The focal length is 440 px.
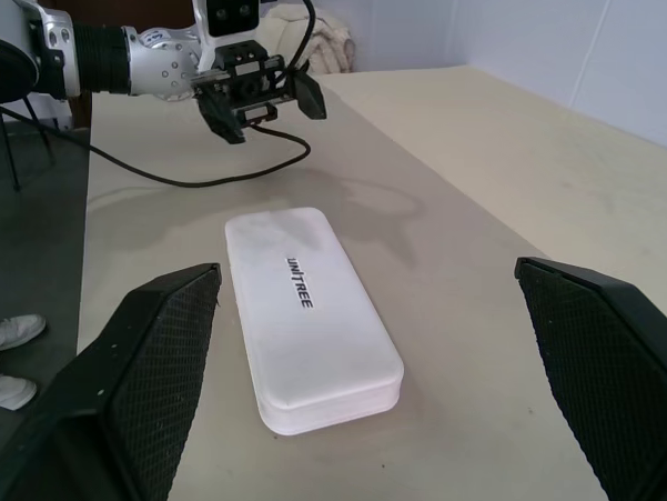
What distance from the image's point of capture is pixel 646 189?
51.5cm

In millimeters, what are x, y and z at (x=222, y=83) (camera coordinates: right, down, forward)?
(-88, -132, 344)

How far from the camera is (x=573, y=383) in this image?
79mm

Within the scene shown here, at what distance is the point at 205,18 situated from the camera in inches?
12.67

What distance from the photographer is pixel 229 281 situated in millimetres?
353

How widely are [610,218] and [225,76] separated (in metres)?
0.410

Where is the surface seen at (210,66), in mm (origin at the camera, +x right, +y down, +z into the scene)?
(-100, -150, 354)

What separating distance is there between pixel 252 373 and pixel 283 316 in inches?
1.77

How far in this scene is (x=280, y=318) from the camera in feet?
0.930

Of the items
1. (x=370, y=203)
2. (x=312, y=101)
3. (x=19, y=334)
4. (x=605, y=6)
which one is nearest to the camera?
(x=312, y=101)

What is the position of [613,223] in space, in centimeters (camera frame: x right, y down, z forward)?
(29.2, -2.8, 45.1)

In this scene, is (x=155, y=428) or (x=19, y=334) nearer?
(x=155, y=428)

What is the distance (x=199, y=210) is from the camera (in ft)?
1.389

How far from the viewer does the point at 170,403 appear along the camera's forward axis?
72mm

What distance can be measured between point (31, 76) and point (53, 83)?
0.024 m

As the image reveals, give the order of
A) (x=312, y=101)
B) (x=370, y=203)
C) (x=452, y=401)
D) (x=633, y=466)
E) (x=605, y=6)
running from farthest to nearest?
(x=605, y=6), (x=370, y=203), (x=312, y=101), (x=452, y=401), (x=633, y=466)

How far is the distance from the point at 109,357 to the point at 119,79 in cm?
38.3

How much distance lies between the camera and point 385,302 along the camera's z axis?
13.34 inches

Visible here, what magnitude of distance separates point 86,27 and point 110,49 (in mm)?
24

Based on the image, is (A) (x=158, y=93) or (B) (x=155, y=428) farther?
(A) (x=158, y=93)

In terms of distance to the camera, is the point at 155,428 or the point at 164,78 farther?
the point at 164,78

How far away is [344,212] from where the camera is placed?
430 millimetres

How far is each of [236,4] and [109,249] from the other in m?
0.223
